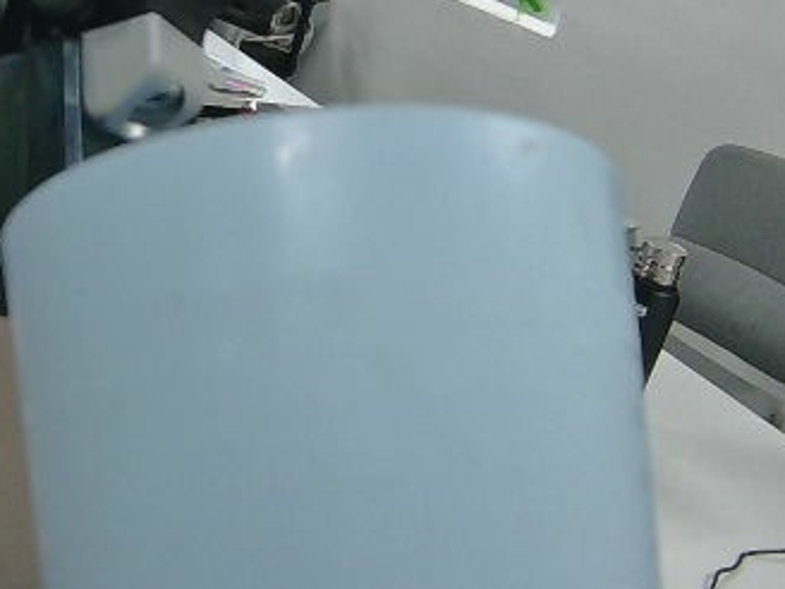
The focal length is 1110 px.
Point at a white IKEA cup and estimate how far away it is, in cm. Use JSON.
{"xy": [333, 379], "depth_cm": 12.1}
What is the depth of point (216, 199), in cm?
12.8
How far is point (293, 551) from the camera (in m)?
0.120
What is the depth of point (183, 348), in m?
0.126
